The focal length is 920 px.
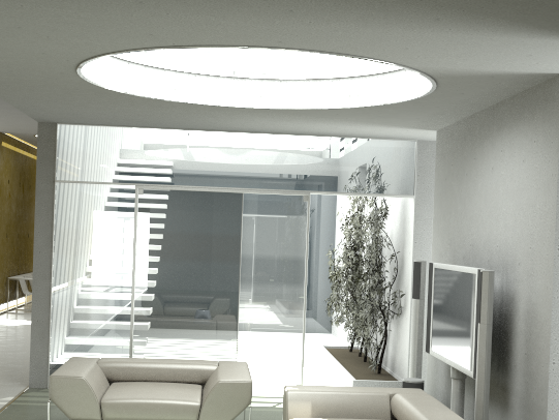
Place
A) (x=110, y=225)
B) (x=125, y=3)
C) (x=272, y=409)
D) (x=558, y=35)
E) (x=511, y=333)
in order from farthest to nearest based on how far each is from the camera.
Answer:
(x=110, y=225) → (x=272, y=409) → (x=511, y=333) → (x=558, y=35) → (x=125, y=3)

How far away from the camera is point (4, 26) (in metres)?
4.93

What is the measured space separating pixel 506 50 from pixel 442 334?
2932 millimetres

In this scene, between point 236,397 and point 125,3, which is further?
point 236,397

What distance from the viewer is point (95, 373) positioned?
7002 millimetres

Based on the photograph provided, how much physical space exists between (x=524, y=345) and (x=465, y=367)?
670mm

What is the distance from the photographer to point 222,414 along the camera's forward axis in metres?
6.65

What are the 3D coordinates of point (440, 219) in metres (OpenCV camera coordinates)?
(1.49, 0.09, 8.46)

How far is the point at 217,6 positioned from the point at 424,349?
6035 millimetres

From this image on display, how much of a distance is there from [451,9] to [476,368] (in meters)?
2.63

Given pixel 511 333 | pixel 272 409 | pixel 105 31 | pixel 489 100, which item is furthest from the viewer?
pixel 272 409

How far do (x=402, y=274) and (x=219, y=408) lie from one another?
153 inches

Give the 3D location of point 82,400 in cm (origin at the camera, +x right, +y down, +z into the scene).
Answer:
(-143, 138, 658)

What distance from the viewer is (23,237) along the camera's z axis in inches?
731

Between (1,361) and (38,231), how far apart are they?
8.20ft

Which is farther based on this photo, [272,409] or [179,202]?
[179,202]

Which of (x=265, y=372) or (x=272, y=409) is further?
(x=265, y=372)

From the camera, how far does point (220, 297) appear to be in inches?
369

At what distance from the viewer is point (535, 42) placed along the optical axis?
483 cm

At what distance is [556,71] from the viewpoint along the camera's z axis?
221 inches

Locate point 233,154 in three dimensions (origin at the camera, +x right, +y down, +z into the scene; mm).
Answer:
(-479, -567, 9471)

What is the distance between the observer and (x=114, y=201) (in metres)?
9.36

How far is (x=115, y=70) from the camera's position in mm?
6939
